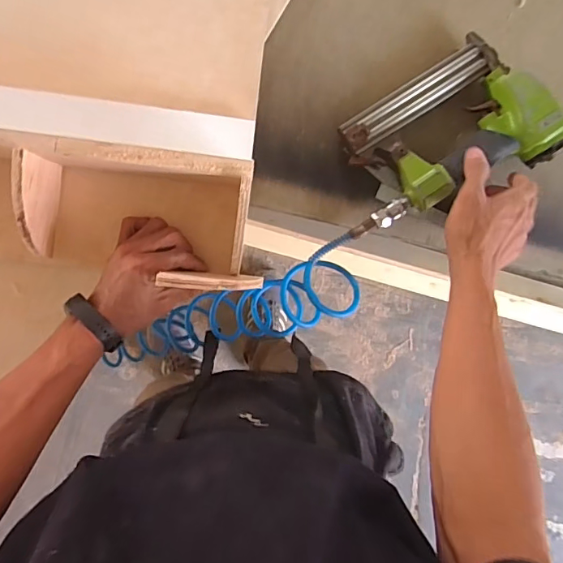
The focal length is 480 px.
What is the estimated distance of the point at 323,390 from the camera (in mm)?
526

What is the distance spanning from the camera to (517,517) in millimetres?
351

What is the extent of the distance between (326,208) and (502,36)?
1.007 ft

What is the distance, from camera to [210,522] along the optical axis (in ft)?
1.09

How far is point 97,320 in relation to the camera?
469 mm

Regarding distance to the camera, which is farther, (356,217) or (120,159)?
(356,217)

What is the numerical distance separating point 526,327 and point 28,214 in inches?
53.89

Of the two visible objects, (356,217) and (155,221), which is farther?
(356,217)

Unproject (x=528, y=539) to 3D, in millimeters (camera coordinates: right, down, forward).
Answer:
(170, 176, 342)

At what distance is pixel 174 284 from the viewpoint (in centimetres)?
43.6

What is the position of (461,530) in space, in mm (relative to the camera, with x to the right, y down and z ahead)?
(135, 185, 373)

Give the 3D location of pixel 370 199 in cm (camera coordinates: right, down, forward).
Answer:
(10.6, -10.0, 56.4)

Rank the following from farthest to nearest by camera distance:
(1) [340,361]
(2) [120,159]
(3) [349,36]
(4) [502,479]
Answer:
(1) [340,361] > (3) [349,36] > (2) [120,159] > (4) [502,479]

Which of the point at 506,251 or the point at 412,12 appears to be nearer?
the point at 506,251

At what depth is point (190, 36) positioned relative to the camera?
511mm

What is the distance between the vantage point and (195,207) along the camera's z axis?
0.52 meters

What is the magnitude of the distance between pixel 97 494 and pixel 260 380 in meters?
0.26

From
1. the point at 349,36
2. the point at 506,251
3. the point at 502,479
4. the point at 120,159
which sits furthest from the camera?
the point at 349,36

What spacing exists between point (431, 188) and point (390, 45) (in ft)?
0.61

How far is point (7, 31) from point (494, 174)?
0.58 m

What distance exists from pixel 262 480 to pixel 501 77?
0.49m

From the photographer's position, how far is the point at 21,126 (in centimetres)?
48.9

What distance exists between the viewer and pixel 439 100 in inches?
21.21
